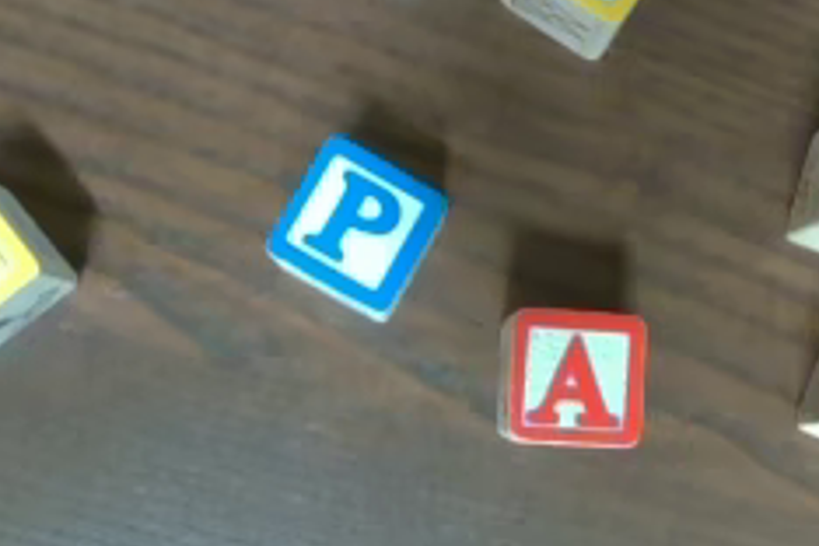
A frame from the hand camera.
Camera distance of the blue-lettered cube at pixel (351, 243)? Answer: 24.7 centimeters
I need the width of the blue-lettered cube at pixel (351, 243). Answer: 3.0 centimeters
